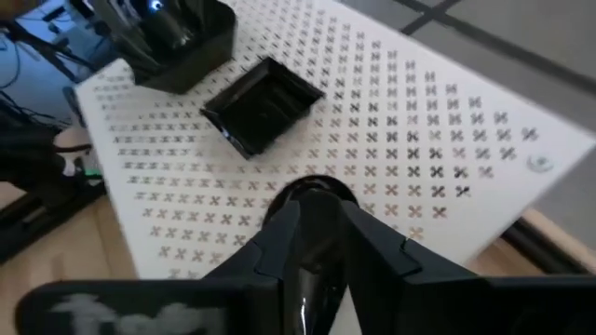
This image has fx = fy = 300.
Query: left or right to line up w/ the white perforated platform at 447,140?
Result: Right.
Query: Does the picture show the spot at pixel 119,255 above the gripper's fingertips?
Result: No.
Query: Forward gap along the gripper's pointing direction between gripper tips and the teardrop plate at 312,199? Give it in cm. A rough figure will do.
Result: 4 cm.
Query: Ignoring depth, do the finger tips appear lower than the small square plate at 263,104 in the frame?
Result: Yes.
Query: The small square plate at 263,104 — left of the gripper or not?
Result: Yes.
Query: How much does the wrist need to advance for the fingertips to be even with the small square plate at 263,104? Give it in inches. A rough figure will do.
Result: 4 in.
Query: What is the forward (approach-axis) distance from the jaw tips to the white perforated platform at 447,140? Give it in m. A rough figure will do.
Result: 0.06 m.
